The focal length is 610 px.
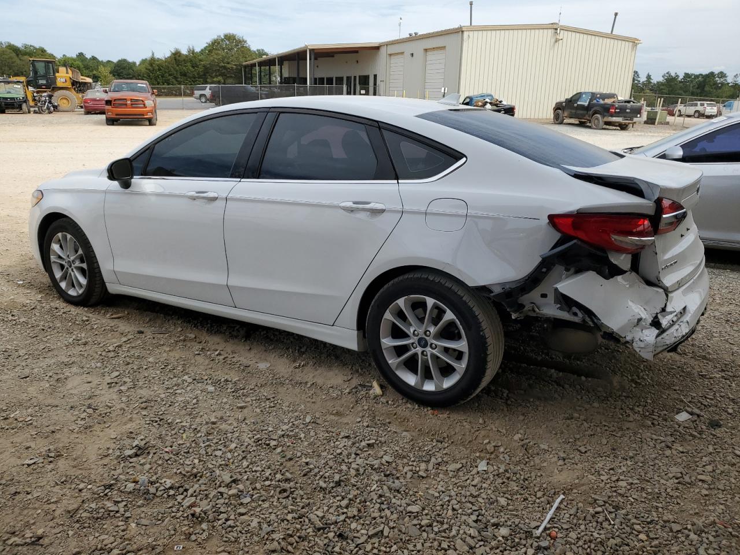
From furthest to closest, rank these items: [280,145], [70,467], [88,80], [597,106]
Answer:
[88,80] → [597,106] → [280,145] → [70,467]

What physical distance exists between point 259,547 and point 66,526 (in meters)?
0.79

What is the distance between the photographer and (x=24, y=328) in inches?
172

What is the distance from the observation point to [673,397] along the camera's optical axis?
349cm

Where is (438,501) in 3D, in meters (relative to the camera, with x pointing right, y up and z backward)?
(0.30, -0.96, -2.61)

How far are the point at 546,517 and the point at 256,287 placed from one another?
2092 millimetres

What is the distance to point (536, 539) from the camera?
2402mm

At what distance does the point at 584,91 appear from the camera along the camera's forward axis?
107 feet

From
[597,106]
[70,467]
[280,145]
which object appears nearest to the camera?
[70,467]

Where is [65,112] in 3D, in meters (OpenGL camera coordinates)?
(-17.45, 9.47, -34.88)

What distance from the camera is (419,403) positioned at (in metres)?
3.34

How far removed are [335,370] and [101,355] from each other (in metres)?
1.53

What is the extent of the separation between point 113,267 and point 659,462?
3717 mm

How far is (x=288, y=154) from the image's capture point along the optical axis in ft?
11.9

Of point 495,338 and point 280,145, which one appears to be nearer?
point 495,338

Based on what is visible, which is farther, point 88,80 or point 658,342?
point 88,80

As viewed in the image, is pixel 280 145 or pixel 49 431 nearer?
pixel 49 431

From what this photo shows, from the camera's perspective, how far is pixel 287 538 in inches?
94.3

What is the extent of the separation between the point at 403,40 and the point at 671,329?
40104 millimetres

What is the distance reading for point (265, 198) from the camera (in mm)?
3576

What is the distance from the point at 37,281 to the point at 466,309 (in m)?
4.19

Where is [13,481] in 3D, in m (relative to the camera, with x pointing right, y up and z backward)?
(-1.58, -0.90, -2.69)

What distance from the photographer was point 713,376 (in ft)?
12.3
